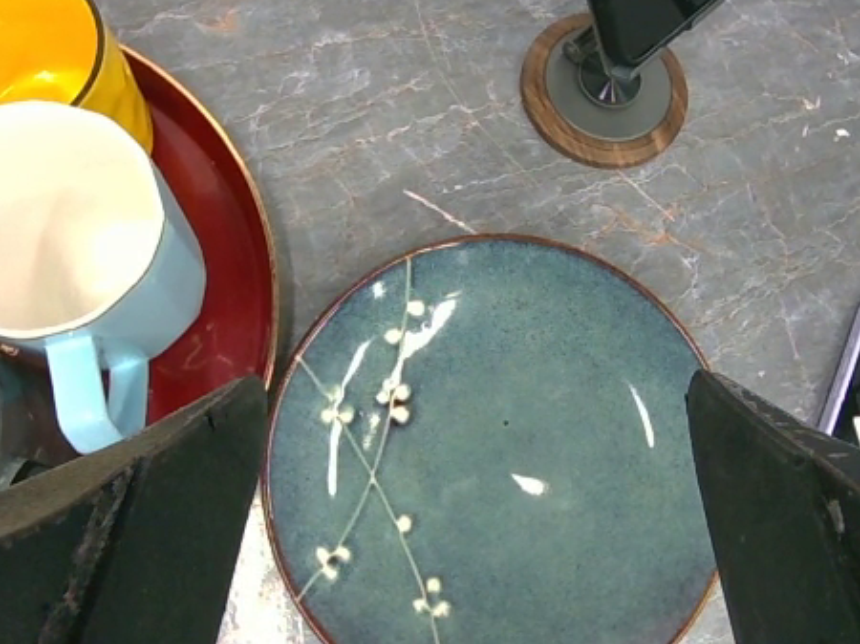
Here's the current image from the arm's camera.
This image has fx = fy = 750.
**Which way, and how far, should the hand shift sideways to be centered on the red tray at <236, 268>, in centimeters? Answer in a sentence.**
To line the gripper up with the red tray at <236, 268>, it needs to move 11.5 cm left.

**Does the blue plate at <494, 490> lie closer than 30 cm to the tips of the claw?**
Yes

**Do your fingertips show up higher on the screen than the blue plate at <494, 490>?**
Yes.

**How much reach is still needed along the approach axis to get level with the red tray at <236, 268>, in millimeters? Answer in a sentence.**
The approach depth from the fingertips to the red tray at <236, 268> is about 155 mm.

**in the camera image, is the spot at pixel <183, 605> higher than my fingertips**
No.

